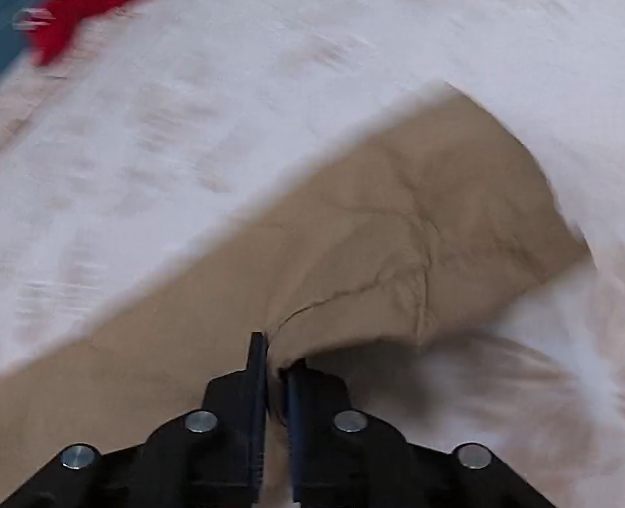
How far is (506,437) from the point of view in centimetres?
10.9

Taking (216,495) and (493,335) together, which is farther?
(493,335)

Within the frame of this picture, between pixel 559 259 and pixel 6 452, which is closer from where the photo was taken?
pixel 559 259

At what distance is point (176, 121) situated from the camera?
34.6 centimetres

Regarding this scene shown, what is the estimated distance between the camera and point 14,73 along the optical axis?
2.833 ft

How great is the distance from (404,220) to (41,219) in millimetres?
414

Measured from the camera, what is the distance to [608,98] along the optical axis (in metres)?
0.154

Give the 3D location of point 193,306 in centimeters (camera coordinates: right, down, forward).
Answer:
(-5.5, 2.5, 18.1)

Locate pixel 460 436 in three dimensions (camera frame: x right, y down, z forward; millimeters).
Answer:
(50, 60, 117)

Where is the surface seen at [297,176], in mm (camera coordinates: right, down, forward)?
(-8, -43, 222)

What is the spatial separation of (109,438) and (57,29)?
3.896 feet

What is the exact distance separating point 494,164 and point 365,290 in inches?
2.84

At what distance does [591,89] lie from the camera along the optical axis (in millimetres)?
161

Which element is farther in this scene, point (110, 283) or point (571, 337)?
point (110, 283)

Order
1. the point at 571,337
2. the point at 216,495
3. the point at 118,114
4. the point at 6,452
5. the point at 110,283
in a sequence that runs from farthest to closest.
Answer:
the point at 118,114 > the point at 110,283 > the point at 6,452 > the point at 571,337 > the point at 216,495

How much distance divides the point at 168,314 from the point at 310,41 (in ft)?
0.863

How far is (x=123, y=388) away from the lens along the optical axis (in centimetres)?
16.8

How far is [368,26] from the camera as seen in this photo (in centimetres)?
29.0

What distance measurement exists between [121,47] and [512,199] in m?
0.898

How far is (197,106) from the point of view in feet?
1.123

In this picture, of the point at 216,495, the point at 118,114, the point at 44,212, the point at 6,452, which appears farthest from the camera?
the point at 118,114

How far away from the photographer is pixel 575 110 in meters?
0.161

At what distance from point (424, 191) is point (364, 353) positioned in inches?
2.64
